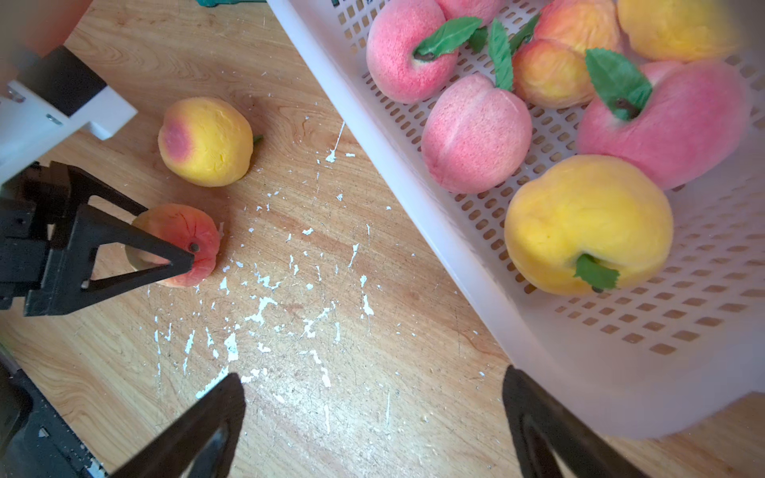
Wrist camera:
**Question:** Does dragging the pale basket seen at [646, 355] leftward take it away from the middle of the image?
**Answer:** no

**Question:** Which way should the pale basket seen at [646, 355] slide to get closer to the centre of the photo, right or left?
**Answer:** left

